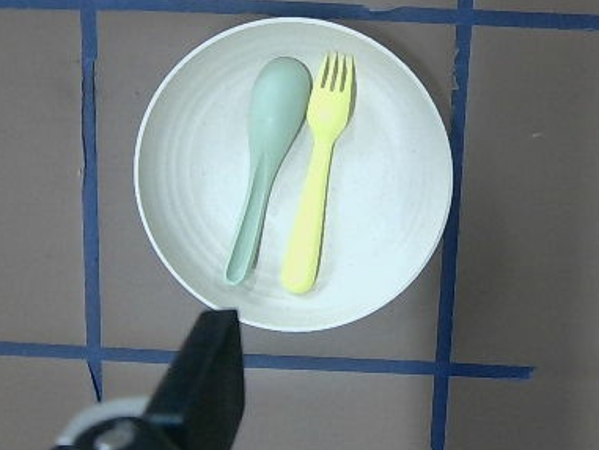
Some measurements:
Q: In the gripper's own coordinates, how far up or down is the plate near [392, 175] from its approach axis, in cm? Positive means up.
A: -4.4
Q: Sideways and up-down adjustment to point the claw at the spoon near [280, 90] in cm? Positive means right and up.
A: -9.7, +1.3
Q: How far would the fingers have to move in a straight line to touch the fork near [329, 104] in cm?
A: 31.3
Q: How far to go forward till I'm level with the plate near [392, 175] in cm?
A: 31.8
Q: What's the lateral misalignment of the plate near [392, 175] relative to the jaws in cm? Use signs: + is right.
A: -2.9
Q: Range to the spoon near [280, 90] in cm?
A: 45.7
